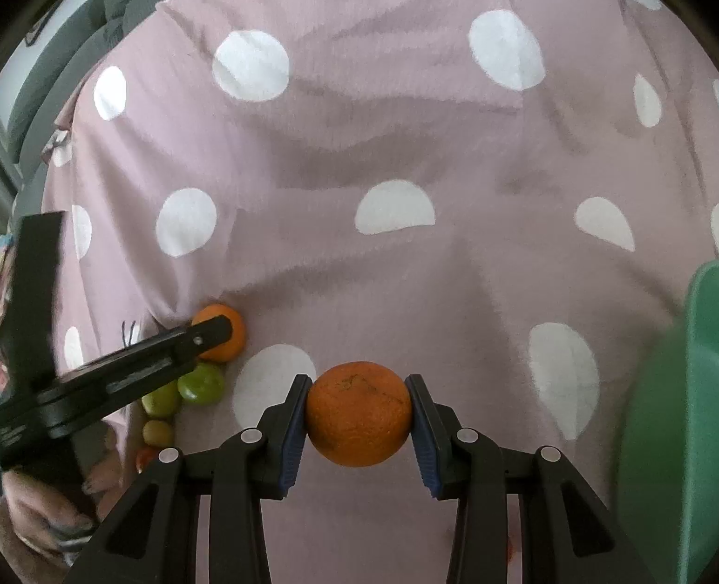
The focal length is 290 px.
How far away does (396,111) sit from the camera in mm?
187

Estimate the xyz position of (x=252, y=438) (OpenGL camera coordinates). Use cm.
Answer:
(-3.2, -4.3, -7.3)

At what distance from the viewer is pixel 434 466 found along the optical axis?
68 millimetres

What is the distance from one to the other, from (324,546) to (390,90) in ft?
0.985

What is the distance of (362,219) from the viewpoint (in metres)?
0.241

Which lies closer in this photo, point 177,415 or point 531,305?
point 531,305

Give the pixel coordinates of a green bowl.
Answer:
(677,408)

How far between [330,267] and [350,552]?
18.4 centimetres

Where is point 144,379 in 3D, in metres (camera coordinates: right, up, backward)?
(-0.089, -0.035, -0.091)

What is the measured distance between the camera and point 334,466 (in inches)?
5.60

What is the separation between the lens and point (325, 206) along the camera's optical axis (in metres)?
0.245

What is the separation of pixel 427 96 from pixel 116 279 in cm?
34.9

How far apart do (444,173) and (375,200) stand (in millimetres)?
64

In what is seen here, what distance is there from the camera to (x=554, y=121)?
0.570 ft

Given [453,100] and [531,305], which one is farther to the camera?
[453,100]

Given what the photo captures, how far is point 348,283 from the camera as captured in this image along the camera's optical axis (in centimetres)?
20.2

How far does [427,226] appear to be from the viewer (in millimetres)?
195

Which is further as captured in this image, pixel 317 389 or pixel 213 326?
pixel 213 326
